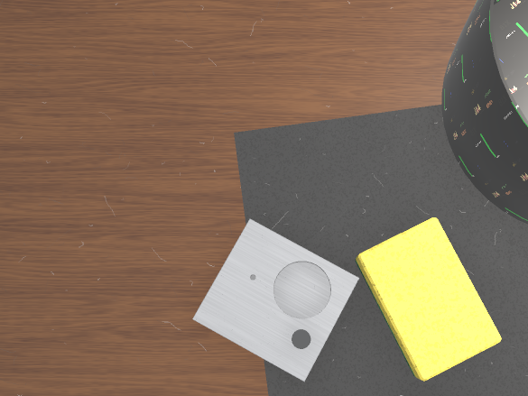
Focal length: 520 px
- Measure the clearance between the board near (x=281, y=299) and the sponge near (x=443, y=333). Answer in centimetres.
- Approx. 0.5 centimetres
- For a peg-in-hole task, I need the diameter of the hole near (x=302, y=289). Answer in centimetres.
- Approx. 4.9 centimetres
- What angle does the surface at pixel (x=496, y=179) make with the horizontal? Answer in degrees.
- Approx. 88°
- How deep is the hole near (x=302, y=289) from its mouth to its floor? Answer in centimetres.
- Approx. 0.8 centimetres
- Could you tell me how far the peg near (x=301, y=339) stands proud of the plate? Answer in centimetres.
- Approx. 0.9 centimetres
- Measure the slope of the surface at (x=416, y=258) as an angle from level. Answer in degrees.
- Approx. 0°
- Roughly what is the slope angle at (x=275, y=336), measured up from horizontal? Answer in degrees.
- Approx. 0°
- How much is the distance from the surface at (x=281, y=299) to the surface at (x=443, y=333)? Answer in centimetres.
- Approx. 13.7 centimetres
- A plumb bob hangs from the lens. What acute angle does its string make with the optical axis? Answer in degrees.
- Approx. 14°
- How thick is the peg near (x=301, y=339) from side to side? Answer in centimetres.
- Approx. 1.6 centimetres
